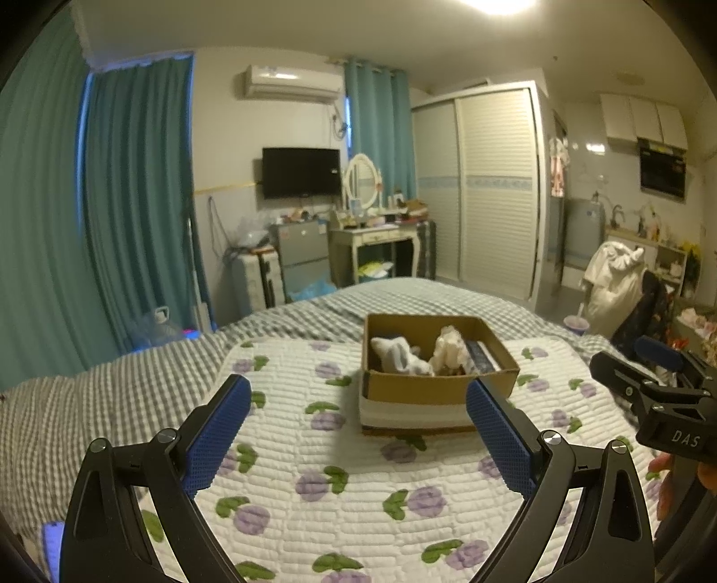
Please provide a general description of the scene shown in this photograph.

The photograph shows a furnished bedroom viewed from above a bed, on which an open cardboard box holding several items has been placed. Teal curtains, a wall-mounted television, an air conditioner, a vanity with a mirror and a large white wardrobe are visible in the background. Black gripper jaws with blue pads extend into the foreground.

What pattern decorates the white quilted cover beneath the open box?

It is decorated with purple flowers and green leaves.

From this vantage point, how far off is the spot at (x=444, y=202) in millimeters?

~2667 millimeters

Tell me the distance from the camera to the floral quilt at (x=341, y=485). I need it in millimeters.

~289 millimeters

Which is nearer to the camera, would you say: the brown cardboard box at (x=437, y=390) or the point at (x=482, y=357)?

the brown cardboard box

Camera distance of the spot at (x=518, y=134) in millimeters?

~1740 millimeters

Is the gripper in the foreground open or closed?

The gripper is open.

